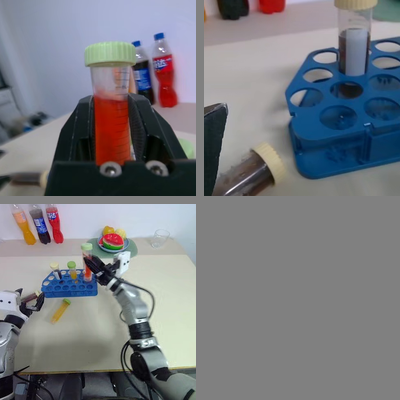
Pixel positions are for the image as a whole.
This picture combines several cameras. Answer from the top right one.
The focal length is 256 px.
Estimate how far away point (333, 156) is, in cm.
21.4
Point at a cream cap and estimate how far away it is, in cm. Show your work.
Pixel: (270, 163)
Endpoints: (260, 144), (282, 178)
Size in pixels = sqrt((282 - 260)^2 + (178 - 144)^2) = 40 px
Real size ≈ 3.0 cm
Distance = focal length * real size / size in pixels = 256 * 3.0 / 40 = 19.2 cm
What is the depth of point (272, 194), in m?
0.194
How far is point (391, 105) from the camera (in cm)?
20.1
